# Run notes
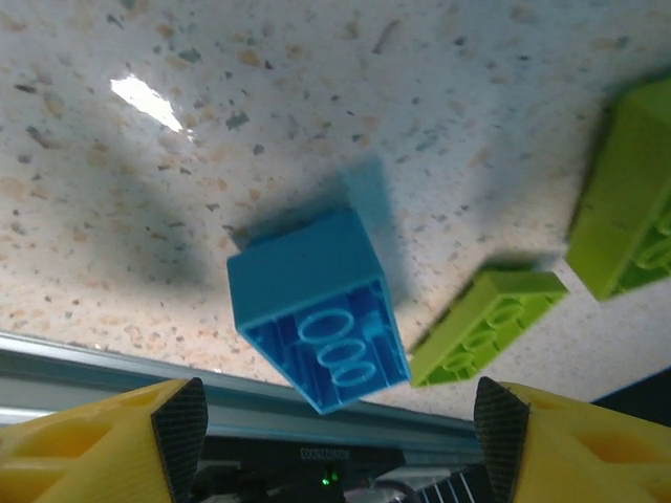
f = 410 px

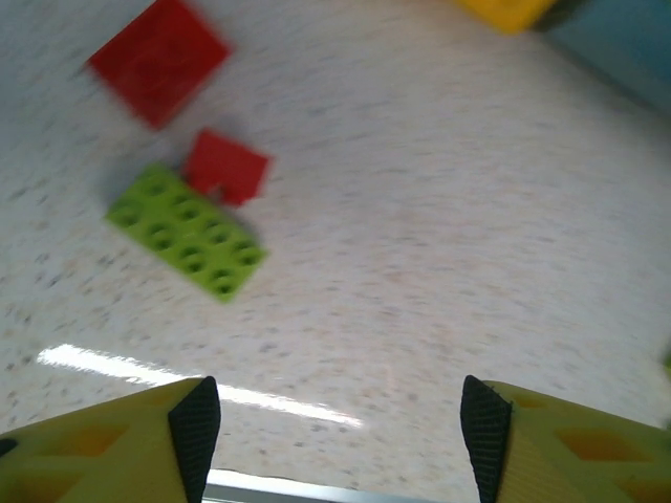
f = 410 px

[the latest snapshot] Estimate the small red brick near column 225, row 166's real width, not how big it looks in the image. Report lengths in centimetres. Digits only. 3.0
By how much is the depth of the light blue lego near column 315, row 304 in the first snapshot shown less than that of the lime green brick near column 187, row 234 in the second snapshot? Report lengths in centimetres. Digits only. 8.6
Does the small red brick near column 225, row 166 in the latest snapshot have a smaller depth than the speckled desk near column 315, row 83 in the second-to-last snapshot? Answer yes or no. No.
